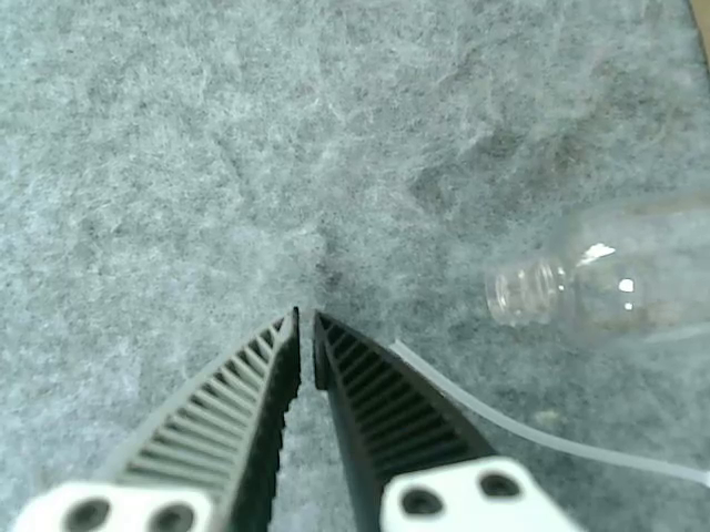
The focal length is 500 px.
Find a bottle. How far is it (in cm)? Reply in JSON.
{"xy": [622, 270], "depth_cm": 15.1}
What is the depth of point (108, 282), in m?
0.164
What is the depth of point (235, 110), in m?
0.165
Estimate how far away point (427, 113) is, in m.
0.166
